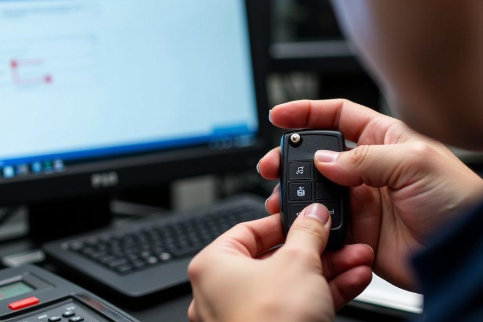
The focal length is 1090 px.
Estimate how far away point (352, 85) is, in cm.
191.4
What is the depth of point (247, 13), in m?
1.563
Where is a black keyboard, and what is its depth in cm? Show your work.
Position in the image: (151, 247)
Opposite edges: (56, 262), (265, 212)
Size in pixels = sqrt((265 - 56)^2 + (262 - 212)^2) = 215 px
Real size ≈ 27.2 cm
Distance = focal length * real size / size in pixels = 1090 * 27.2 / 215 = 137.9 cm
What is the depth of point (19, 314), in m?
1.155
